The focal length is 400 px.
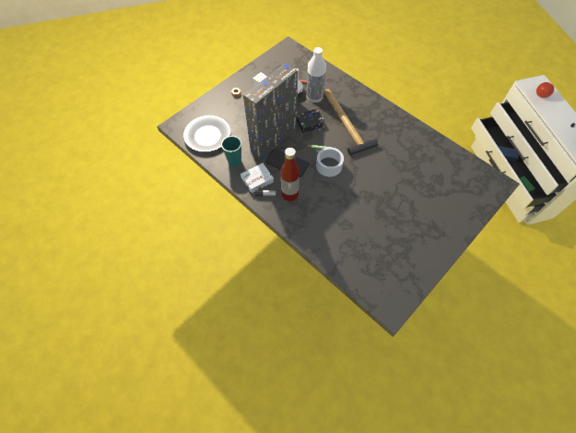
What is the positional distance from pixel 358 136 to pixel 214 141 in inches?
20.95

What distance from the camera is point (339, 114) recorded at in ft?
5.043

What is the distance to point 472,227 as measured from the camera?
4.347ft

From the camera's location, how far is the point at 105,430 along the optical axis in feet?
5.864

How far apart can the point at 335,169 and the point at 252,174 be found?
0.289 meters

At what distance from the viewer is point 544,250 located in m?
2.208

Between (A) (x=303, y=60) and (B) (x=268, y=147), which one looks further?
(A) (x=303, y=60)

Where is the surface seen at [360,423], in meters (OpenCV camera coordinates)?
(0.324, 0.920, 1.802)

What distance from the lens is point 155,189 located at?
7.878 feet

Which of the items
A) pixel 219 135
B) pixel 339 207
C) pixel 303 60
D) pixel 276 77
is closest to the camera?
pixel 276 77

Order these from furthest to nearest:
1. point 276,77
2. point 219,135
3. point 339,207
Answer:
point 219,135 > point 339,207 > point 276,77

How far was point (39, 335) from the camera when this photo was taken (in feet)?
6.524

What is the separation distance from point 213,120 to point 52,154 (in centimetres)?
155.7

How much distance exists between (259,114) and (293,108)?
19.0 centimetres

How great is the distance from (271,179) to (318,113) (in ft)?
1.130

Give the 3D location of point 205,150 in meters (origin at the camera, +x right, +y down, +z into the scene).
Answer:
(-0.296, -0.236, 1.456)

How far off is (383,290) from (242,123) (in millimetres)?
806

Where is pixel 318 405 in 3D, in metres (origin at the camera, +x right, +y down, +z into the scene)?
(0.138, 0.858, 1.836)

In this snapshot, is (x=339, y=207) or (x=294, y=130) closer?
(x=339, y=207)

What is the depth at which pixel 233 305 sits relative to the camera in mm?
2062

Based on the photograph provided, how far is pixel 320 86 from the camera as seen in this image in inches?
60.05

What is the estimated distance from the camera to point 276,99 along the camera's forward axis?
4.245 feet
